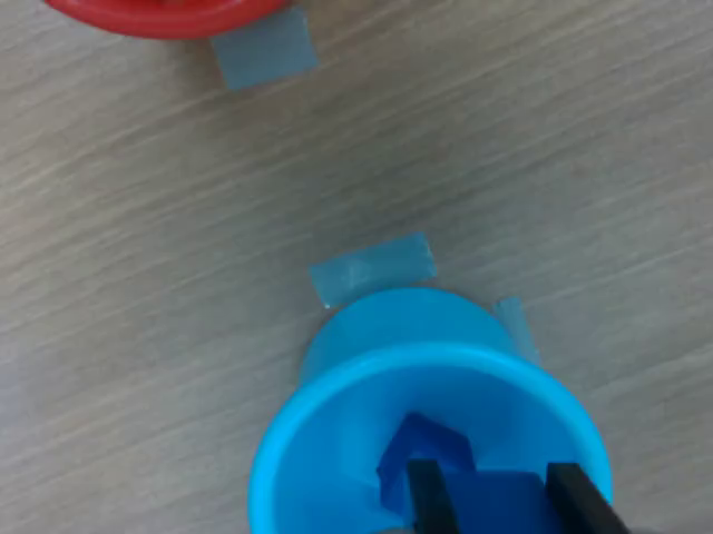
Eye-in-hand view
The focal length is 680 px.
The camera's distance to point [504, 164] comes out to 23.5 cm.
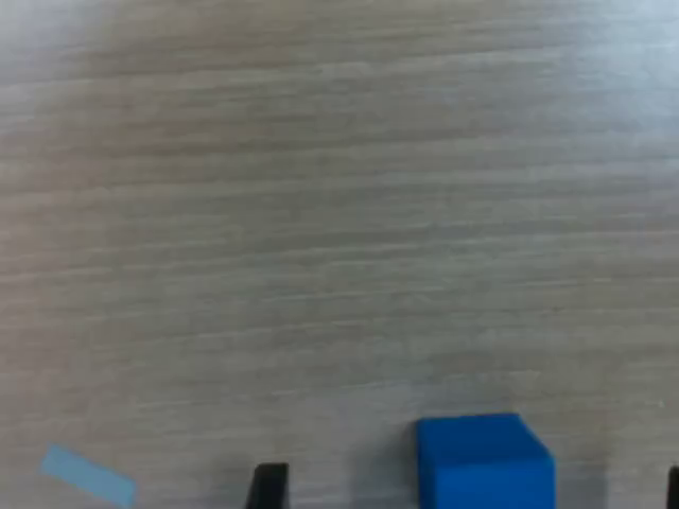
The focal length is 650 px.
The camera's distance to point [519, 86] comes out to 15.0 cm.
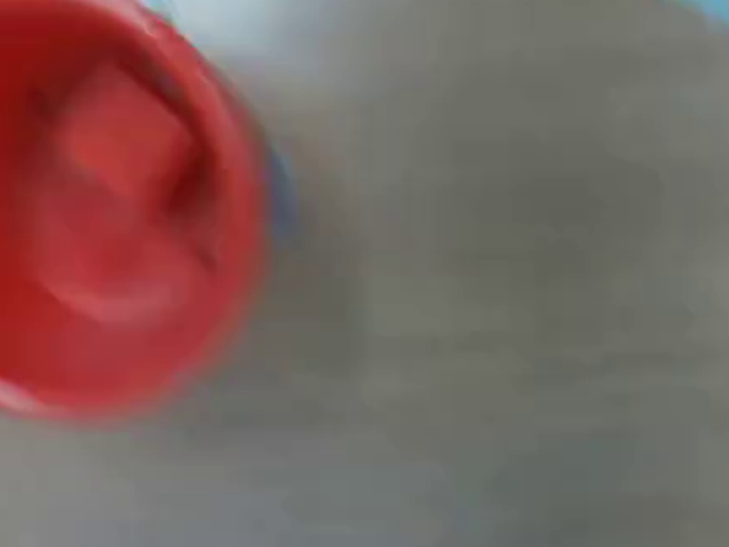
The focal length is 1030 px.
The camera's distance to point [184, 103] comes out to 26.2 cm.
